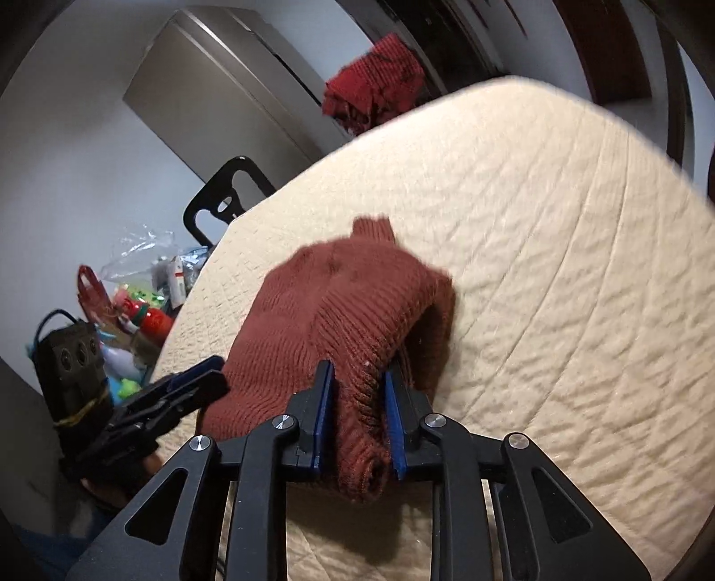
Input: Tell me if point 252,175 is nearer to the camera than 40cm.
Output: No
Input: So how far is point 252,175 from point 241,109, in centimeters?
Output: Around 42.4cm, point to point.
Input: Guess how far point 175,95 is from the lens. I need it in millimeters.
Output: Estimated at 810mm.
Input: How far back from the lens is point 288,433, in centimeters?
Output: About 7.6cm from the camera.
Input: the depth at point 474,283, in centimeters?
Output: Around 16.6cm.
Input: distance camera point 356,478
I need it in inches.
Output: Looks like 3.3in.
